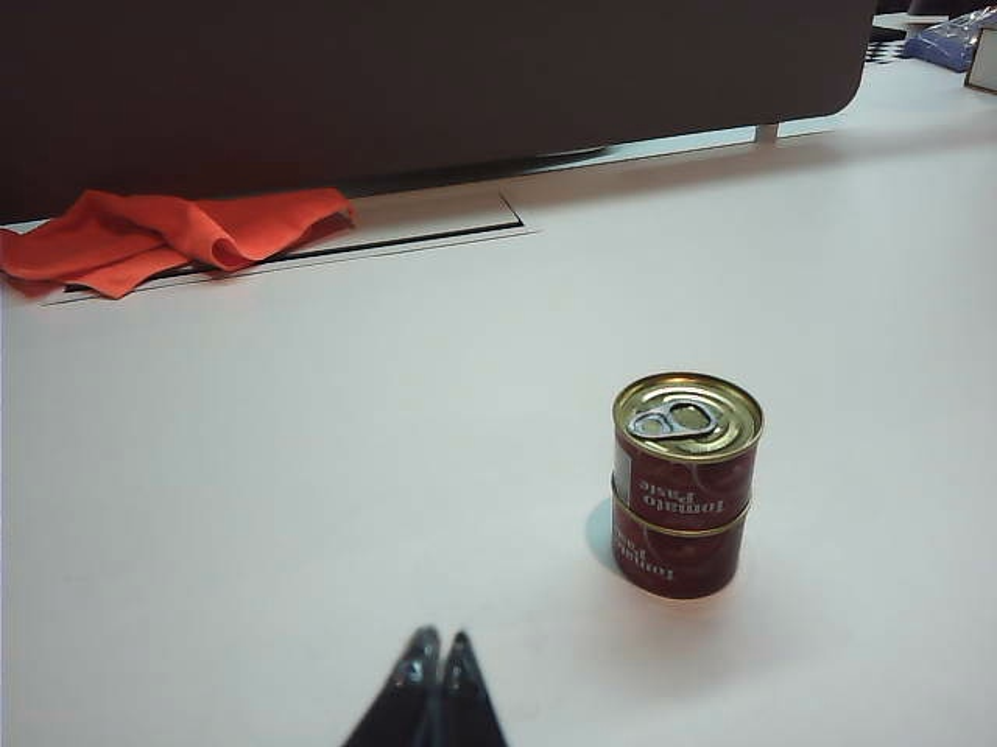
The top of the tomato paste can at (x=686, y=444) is 78 millimetres above the table.
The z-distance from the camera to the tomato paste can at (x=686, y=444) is 249 millimetres.
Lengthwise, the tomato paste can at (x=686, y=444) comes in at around 88 millimetres.
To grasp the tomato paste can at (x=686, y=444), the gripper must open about 50 millimetres.
